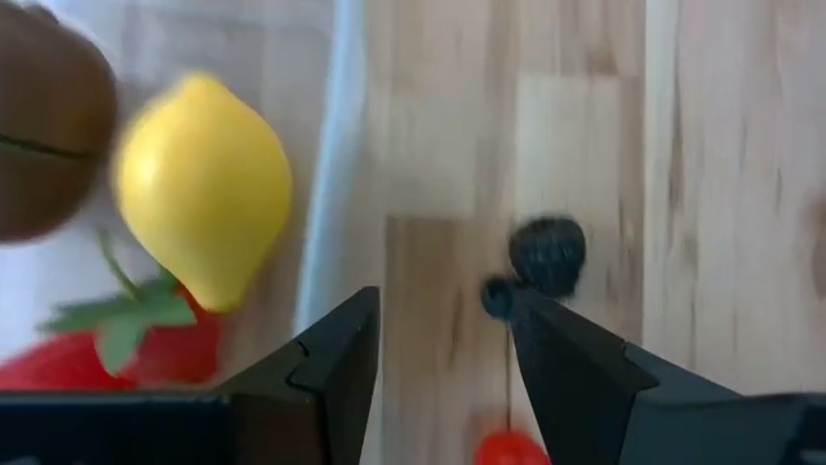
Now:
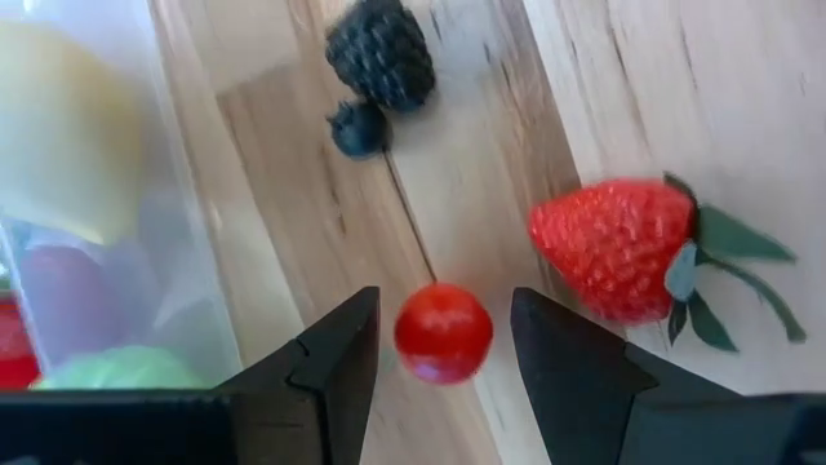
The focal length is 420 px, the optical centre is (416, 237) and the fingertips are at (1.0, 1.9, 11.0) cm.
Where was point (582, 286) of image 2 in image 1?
out of view
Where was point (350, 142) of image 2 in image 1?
[495, 305]
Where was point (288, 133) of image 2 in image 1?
[436, 270]
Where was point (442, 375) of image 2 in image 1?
out of view
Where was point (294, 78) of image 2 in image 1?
[460, 230]
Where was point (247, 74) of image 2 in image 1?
[422, 212]
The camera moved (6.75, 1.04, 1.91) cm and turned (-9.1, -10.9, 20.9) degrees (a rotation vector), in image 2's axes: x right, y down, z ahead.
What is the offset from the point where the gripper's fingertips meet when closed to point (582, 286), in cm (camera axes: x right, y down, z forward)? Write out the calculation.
Match in image 1: out of view, so can't triangulate
Estimated depth ≈ 9.0 cm
Right of the camera = (x - centre x) · depth / focal length = (582 - 416) · 9.0 / 420 = 3.6 cm
Down from the camera = (y - centre y) · depth / focal length = (286 - 237) · 9.0 / 420 = 1.1 cm
Offset = (right, down, depth) - fingertips = (3.6, 1.1, 9.0) - (1.0, 1.9, 11.0) = (2.6, -0.8, -2.0) cm
Between the fingers? maybe
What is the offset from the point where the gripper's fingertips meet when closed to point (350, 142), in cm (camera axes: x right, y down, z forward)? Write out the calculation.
Match in image 1: (495, 305)
Lens distortion: small
With the camera's turn undone = (495, 305) rotated by (9.1, 10.9, -20.9) degrees = (588, 192)
Shift in x = 588 - 350 = 238 px
Pixels from centre = 588 - 416 = 172 px
Depth = (focal length · move right - pixels from centre · move ahead) / shift = (420 · 6.75 - 172 · 1.91) / 238 = (2835 - 328.52) / 238 = 2506.48 / 238 = 10.5 cm
Right of the camera = (x - centre x) · depth / focal length = (350 - 416) · 10.5 / 420 = -1.6 cm
Down from the camera = (y - centre y) · depth / focal length = (142 - 237) · 10.5 / 420 = -2.4 cm
Offset = (right, down, depth) - fingertips = (-1.6, -2.4, 10.5) - (1.0, 1.9, 11.0) = (-2.6, -4.3, -0.5) cm
Between the fingers? no
